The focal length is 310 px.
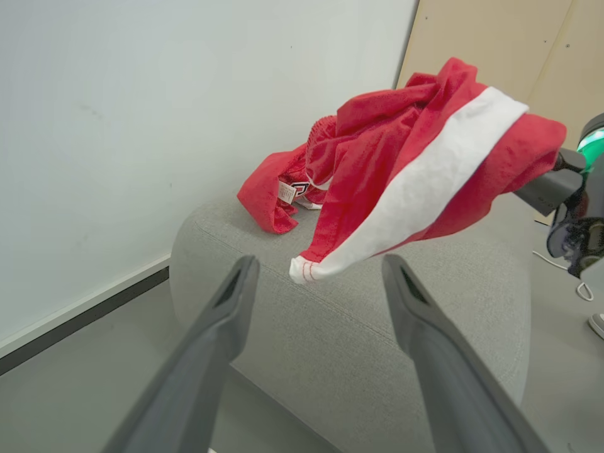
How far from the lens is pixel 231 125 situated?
0.810m

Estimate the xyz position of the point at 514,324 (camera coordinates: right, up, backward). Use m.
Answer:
(0.282, -0.131, -0.386)

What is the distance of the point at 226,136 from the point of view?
2.658ft

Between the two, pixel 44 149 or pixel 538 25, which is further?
pixel 538 25

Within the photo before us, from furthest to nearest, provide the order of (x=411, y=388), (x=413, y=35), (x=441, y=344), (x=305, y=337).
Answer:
(x=413, y=35) → (x=305, y=337) → (x=411, y=388) → (x=441, y=344)

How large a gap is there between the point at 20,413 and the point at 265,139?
82.6 centimetres

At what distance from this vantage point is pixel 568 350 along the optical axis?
77.1cm

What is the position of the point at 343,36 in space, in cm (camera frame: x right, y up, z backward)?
(14.3, 64.5, -105.1)

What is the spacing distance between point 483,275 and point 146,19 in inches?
27.49

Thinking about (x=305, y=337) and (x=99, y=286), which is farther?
(x=99, y=286)

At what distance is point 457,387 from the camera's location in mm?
60

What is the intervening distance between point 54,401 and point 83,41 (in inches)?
24.31

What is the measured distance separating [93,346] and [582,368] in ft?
3.863

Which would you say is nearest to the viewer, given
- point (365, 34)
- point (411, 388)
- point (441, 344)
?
point (441, 344)

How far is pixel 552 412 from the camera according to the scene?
0.622m

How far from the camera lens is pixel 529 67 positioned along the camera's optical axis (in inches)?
43.91

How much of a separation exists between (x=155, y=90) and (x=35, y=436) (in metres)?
0.647

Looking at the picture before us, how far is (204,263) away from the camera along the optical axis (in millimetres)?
476

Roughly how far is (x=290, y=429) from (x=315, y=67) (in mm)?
995

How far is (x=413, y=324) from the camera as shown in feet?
0.257

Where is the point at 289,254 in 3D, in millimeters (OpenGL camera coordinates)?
(-18, -40, -437)

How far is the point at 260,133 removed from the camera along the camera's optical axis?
907 millimetres
